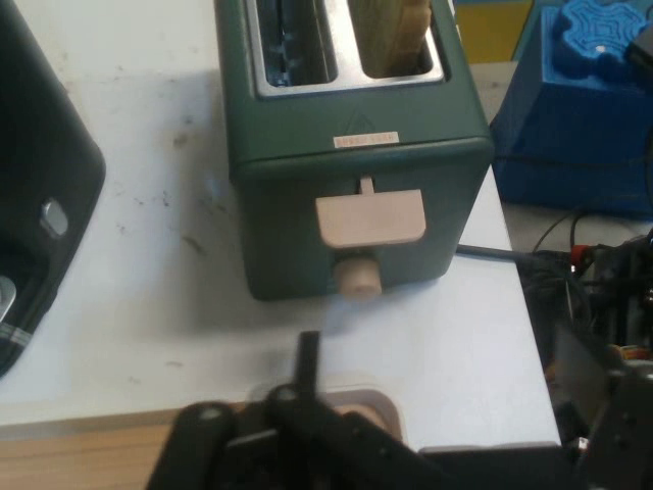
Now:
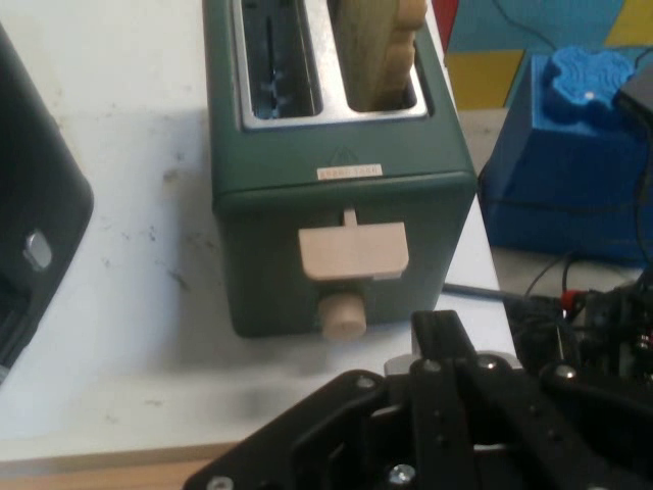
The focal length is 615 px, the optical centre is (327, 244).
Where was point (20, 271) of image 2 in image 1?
[39, 239]
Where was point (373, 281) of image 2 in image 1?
[389, 245]
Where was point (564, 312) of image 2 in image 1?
[573, 267]
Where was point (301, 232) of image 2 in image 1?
[318, 200]
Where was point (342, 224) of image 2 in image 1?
[359, 192]
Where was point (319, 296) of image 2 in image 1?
[335, 261]
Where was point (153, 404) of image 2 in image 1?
[173, 367]
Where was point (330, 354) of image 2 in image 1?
[344, 317]
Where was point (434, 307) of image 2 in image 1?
[447, 269]
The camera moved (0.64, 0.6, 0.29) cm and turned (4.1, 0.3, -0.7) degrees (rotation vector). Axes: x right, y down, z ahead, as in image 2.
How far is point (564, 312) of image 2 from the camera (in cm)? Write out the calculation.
In image 1: (573, 267)
Lens distortion: small
Corrected for the turn = (573, 267) rotated by (-4.1, -0.3, 0.7) degrees = (570, 314)
Disparity in x = 570 − 564 = 6 px, too small to triangulate
Depth ≈ 80.8 cm
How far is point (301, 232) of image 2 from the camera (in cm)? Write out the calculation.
In image 1: (318, 200)
Lens distortion: small
Corrected for the turn = (318, 200) rotated by (-4.1, -0.3, 0.7) degrees = (315, 244)
Disparity in x = 315 − 301 = 14 px
Pixels from centre = 315 − 327 = -12 px
Depth = (focal length × move right − pixels from centre × move ahead) ÷ disparity = (615 × 0.64 − (-12) × 0.29) ÷ 14 = (393.6 − (-3.48)) ÷ 14 = 397.08 ÷ 14 = 28.4 cm
